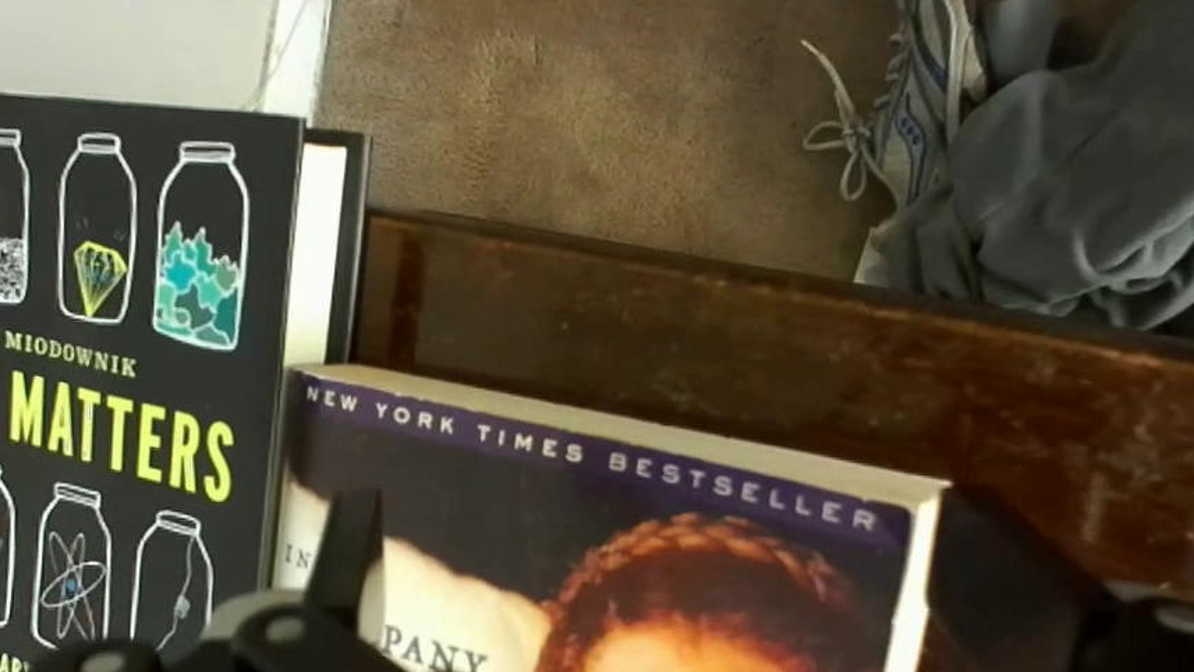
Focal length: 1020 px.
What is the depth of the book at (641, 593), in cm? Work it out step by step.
Actual size ≈ 13.2 cm
Opposite edges: (280, 522), (920, 649)
Apparent size = √((920 - 280)² + (649 - 522)²) = 652 px
Depth = focal length × actual size / apparent size = 1020 × 13.2 / 652 = 20.7 cm
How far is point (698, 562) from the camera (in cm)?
18.7
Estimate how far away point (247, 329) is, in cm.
22.4
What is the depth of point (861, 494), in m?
0.173
